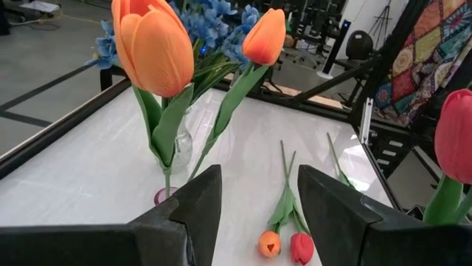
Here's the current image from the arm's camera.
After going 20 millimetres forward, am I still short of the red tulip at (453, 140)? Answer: Nope.
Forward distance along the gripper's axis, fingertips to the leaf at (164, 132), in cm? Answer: I'd say 5 centimetres.
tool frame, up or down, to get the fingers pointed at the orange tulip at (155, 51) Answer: It's up in the gripper's frame.
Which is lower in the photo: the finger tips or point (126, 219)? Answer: Point (126, 219) is lower in the photo.
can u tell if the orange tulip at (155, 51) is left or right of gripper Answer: Hmm, left.
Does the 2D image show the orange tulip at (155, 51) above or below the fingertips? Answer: The orange tulip at (155, 51) appears above the fingertips in the 2D image.
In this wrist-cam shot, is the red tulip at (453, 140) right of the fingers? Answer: Yep.
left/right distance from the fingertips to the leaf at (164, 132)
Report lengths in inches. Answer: Estimate: 2 inches to the left.
